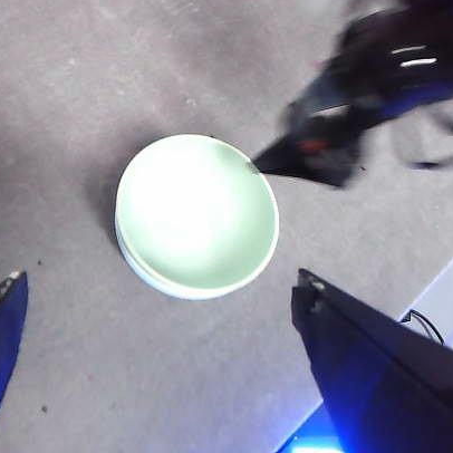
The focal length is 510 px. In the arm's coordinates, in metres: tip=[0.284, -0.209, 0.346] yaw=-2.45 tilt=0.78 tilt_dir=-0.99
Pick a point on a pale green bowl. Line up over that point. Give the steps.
Pale green bowl: at (195, 210)
Going straight down, the gripper lands at: (121, 375)
Gap right in the picture ≈ 0.069 m
Gap up in the picture ≈ 0.152 m
Picture right, in the arm's axes = (cos(yaw), sin(yaw)) = (cos(-2.45), sin(-2.45)) = (-0.770, -0.638)
Picture up, in the arm's axes = (-sin(yaw), cos(yaw)) = (0.638, -0.770)
Move = gap right × picture right + gap up × picture up = 0.069 × (-0.770, -0.638) + 0.152 × (0.638, -0.770) = (0.044, -0.161) m
New position = tip + move = (0.284, -0.209) + (0.044, -0.161) = (0.328, -0.370) m
Length of the move = √(0.044² + (-0.161)²) = 0.167 m
Lined up already (within 0.02 m)? 0.167 ≥ 0.02, so no
